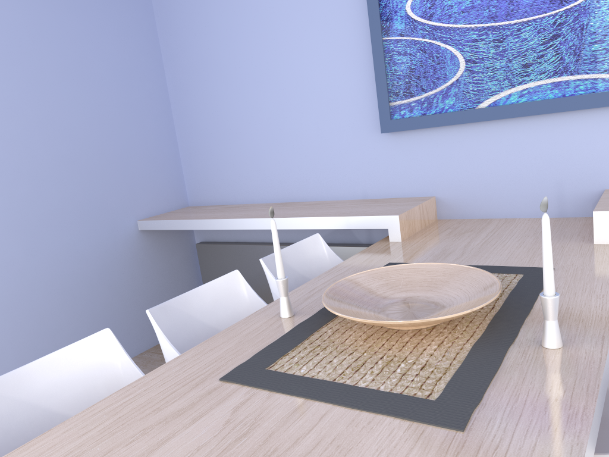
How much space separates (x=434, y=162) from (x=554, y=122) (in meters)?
0.58

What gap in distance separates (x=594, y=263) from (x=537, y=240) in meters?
0.38

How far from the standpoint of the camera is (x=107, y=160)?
10.6 ft

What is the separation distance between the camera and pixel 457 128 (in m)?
2.58

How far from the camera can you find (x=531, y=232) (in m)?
2.23

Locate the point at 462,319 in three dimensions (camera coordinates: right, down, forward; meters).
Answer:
(0.43, 0.24, 1.42)

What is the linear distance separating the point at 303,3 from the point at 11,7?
60.3 inches

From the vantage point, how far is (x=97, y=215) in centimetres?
316

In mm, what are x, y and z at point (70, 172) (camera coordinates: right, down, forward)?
(-1340, -318, 3019)

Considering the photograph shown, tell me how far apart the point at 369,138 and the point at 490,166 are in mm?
659

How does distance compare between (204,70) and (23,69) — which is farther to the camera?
(204,70)

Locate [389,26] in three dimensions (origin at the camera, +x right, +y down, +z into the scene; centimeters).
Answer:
(41, -99, 258)

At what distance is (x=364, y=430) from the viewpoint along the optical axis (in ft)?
3.23

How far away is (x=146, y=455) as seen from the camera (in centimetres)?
100

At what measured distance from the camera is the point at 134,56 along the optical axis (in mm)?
3382

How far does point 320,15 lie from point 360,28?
0.26 metres

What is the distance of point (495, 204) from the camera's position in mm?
2561

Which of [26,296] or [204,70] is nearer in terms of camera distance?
[26,296]

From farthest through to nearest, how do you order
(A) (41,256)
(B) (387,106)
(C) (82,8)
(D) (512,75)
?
(C) (82,8), (A) (41,256), (B) (387,106), (D) (512,75)

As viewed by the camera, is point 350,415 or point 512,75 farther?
point 512,75

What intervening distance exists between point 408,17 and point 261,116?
42.6 inches

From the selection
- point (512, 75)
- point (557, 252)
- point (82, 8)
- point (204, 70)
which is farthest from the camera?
point (204, 70)

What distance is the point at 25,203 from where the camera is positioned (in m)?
2.81
